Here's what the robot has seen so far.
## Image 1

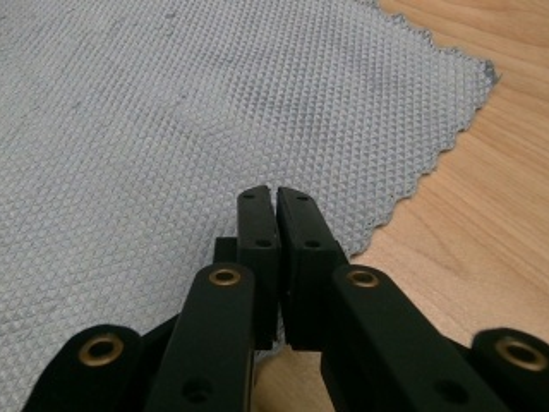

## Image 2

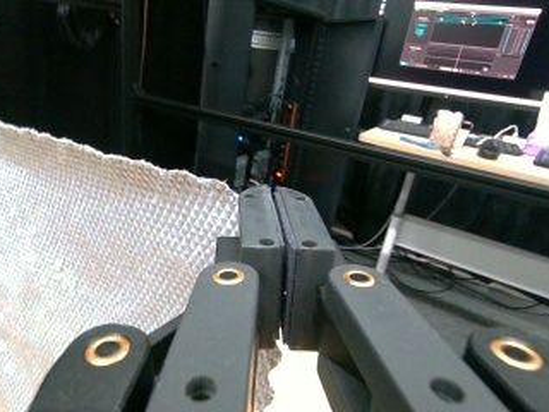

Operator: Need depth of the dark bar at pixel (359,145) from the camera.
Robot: 103.3 centimetres
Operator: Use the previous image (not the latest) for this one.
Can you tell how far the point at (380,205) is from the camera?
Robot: 12.1 centimetres
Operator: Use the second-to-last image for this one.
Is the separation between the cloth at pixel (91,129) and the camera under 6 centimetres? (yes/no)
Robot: No
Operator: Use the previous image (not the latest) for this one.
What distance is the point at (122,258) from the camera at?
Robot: 9.4 centimetres
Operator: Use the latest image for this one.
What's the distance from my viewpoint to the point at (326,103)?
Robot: 176.5 centimetres
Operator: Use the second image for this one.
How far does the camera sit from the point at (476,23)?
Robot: 130.1 centimetres
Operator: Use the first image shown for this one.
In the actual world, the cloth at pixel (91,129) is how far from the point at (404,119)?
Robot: 11.5 centimetres
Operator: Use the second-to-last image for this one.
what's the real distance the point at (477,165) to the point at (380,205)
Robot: 4.0 centimetres
